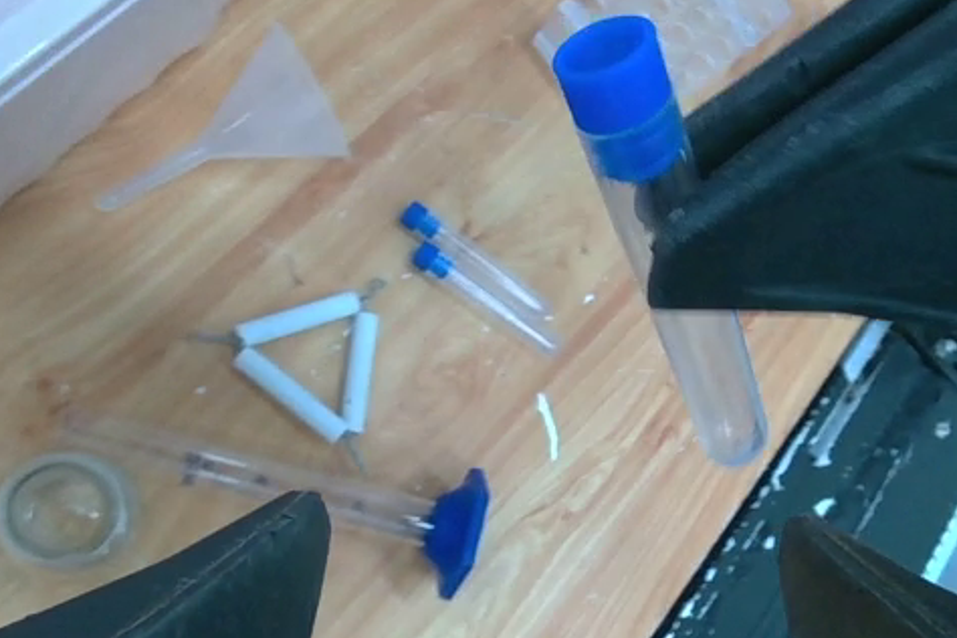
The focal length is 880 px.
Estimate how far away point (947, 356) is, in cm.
55.0
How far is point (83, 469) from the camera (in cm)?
27.6
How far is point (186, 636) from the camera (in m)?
0.10
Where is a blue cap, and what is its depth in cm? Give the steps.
Pixel: (610, 69)
Endpoints: (597, 23), (643, 180)
Apparent span = √((643 - 597)² + (180 - 23)²) = 164 px
True span ≈ 1.9 cm
Depth = focal length × true span / apparent span = 880 × 1.9 / 164 = 10.2 cm
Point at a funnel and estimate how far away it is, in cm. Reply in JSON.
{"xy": [271, 120], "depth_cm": 38.4}
